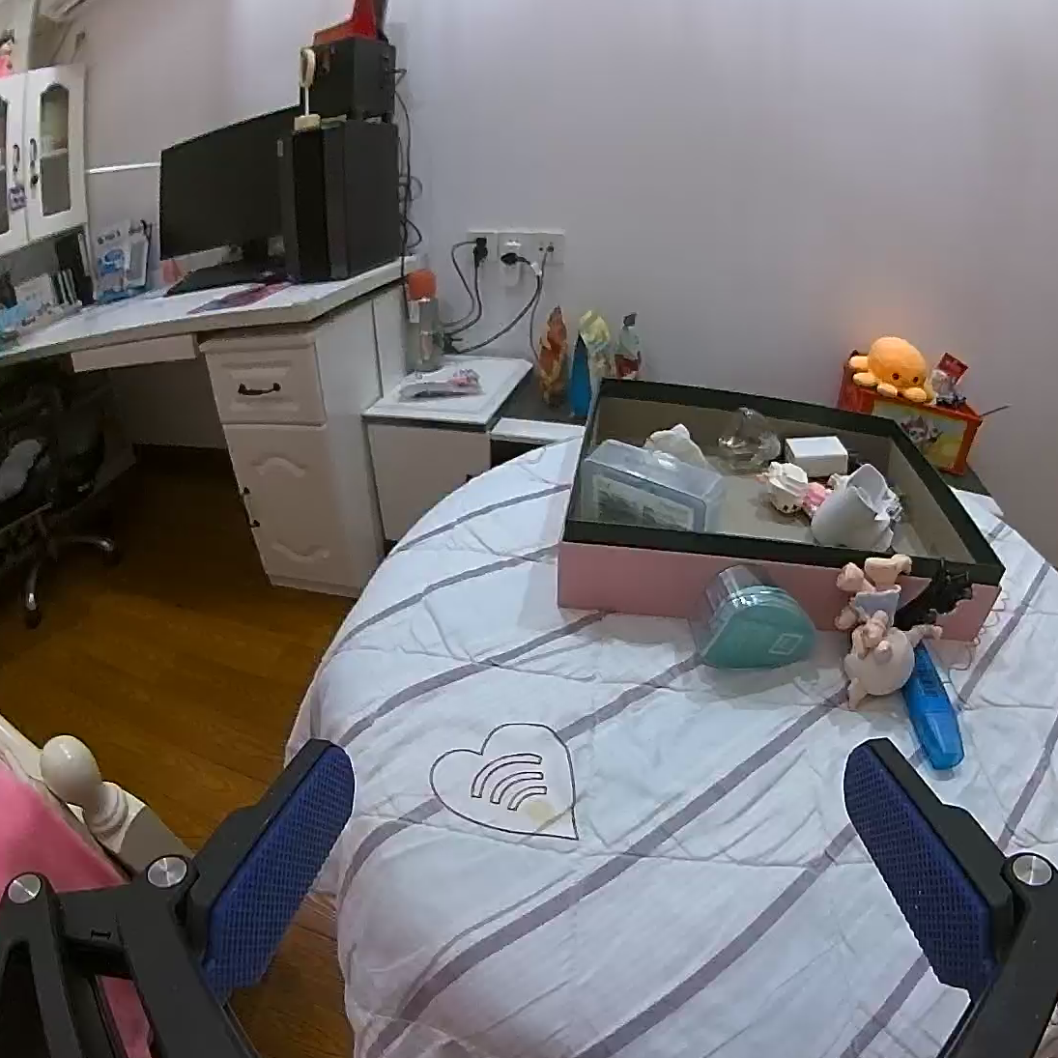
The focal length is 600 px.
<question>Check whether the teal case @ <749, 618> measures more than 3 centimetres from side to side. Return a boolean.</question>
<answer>True</answer>
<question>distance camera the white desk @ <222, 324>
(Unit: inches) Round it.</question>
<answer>About 38 inches.</answer>
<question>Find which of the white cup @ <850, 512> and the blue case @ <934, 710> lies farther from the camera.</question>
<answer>The white cup.</answer>
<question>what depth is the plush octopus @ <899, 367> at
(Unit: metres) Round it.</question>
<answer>About 1.16 metres.</answer>
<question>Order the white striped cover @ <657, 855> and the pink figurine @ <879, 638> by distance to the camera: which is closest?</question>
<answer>The white striped cover.</answer>
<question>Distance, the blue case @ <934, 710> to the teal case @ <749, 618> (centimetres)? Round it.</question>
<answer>About 12 centimetres.</answer>
